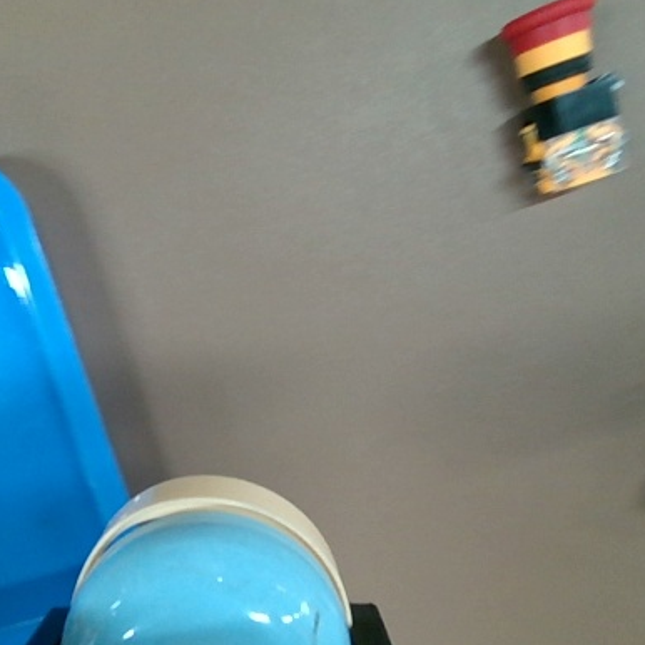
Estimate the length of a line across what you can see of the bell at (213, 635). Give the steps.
Physical span ≈ 5.7 cm
Edges: (64, 635), (350, 635)
Span in pixels = 350 - 64 = 286 px
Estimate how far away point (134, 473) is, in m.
0.346
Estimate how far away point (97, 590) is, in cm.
12.5
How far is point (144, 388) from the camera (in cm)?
33.6
